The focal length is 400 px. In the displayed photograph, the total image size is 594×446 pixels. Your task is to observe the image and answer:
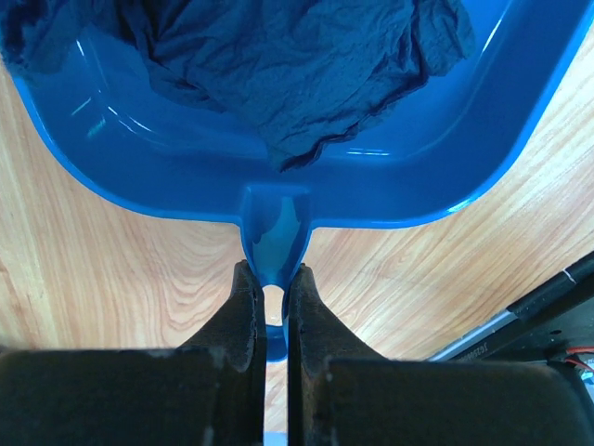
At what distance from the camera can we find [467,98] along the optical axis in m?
0.113

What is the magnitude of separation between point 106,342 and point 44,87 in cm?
18.8

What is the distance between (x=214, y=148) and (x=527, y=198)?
11.8cm

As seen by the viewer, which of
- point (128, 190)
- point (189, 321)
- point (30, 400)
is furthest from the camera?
point (189, 321)

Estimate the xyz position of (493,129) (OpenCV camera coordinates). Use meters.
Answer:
(0.050, -0.024, 0.104)

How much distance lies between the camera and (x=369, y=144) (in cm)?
12.3

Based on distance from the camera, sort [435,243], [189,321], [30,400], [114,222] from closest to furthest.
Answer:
[30,400]
[114,222]
[435,243]
[189,321]

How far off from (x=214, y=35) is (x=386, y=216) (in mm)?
63

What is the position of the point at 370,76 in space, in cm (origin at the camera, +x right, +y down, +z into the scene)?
(1.7, -3.4, 9.5)

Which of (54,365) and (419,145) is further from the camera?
(419,145)

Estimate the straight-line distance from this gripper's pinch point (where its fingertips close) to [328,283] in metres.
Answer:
0.052

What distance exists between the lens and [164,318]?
0.215 meters

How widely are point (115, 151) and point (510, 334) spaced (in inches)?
9.08

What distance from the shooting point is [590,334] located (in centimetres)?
23.3

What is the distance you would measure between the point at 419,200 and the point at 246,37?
6.3cm

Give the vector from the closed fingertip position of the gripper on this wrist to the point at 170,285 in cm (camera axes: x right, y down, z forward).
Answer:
(-5.4, 1.1, 4.0)

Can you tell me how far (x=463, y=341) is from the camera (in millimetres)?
253

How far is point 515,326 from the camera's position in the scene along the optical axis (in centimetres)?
23.3

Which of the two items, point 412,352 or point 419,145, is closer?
point 419,145

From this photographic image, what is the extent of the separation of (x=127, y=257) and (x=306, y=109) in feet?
0.378

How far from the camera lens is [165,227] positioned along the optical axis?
0.514 feet

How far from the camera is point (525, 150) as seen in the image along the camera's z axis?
0.445ft

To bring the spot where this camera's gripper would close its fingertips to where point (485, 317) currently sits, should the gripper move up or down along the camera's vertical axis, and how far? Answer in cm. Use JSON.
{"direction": "down", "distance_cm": 3.5}

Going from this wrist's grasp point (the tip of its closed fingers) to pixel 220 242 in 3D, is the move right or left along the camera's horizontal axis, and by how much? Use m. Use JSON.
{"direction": "left", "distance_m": 0.025}

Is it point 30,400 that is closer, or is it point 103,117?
point 30,400

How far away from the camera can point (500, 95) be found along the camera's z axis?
0.337ft

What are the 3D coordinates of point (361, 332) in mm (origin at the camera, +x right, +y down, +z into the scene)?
(38, 64, 238)
